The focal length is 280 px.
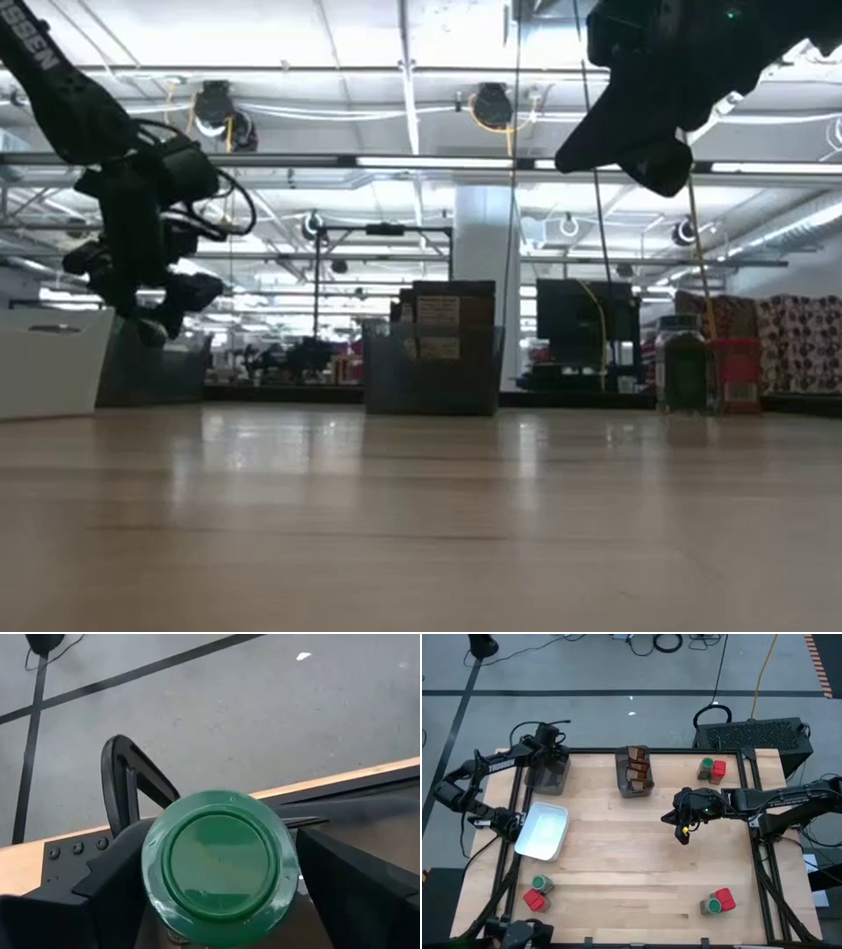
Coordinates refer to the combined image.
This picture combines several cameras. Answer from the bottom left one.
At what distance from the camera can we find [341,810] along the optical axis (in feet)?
0.553

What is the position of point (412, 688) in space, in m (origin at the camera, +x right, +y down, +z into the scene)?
(0.755, -0.383, 1.082)

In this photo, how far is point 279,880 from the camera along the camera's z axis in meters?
0.080

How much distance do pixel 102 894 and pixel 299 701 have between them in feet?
4.126

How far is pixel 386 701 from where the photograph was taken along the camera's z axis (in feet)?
3.585

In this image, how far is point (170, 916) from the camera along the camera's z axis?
7.7 centimetres

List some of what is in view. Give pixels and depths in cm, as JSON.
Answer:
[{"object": "green-lidded jar", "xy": [220, 857], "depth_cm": 8.2}]

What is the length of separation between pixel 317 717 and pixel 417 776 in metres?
1.064

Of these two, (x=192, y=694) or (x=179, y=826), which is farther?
(x=192, y=694)

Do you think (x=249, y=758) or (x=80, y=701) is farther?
(x=80, y=701)

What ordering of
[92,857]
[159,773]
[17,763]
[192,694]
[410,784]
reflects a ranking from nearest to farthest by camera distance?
[410,784] < [92,857] < [159,773] < [192,694] < [17,763]

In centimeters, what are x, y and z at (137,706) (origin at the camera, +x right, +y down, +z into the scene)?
(-36.4, -42.9, 141.3)

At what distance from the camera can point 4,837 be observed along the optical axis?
1.341m

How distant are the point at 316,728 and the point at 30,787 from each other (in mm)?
1384

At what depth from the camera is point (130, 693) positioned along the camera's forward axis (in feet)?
4.778

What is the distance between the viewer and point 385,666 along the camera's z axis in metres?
1.143

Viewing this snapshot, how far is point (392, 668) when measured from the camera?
3.714 feet

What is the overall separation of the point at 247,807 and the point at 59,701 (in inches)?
71.78
